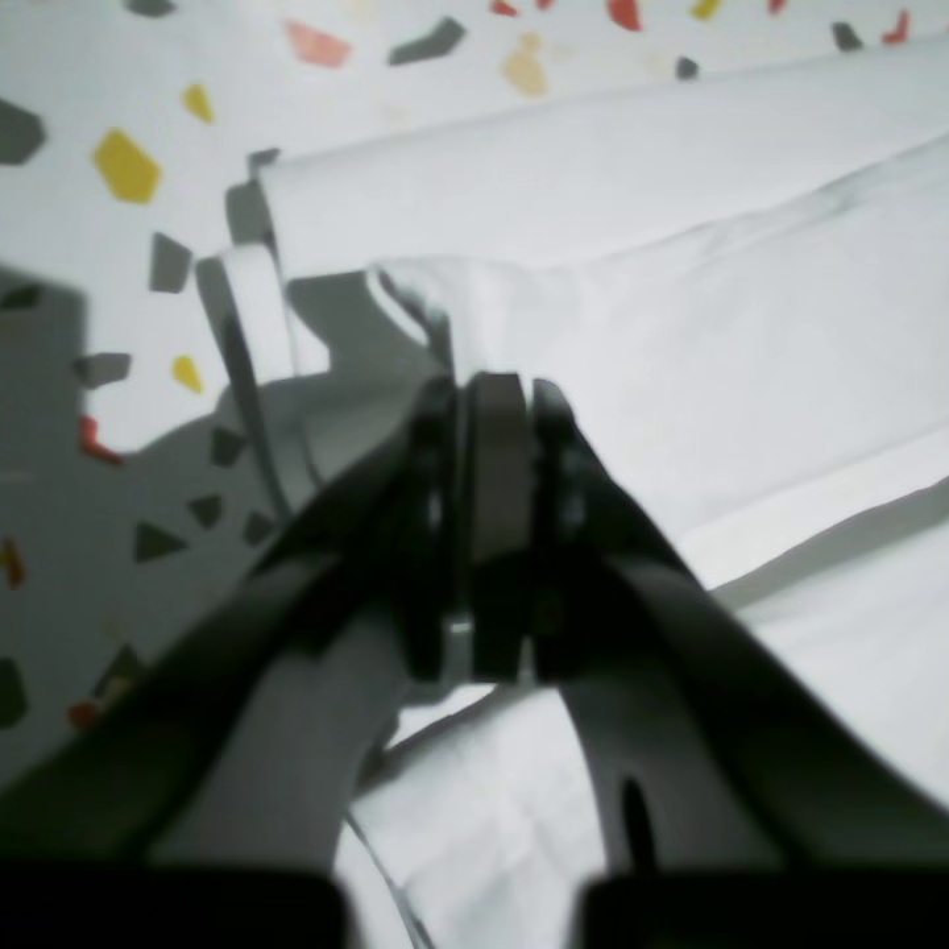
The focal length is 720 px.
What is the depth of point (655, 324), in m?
0.162
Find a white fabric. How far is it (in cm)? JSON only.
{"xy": [559, 182], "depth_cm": 15.8}
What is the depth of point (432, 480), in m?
0.093
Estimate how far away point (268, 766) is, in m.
0.064
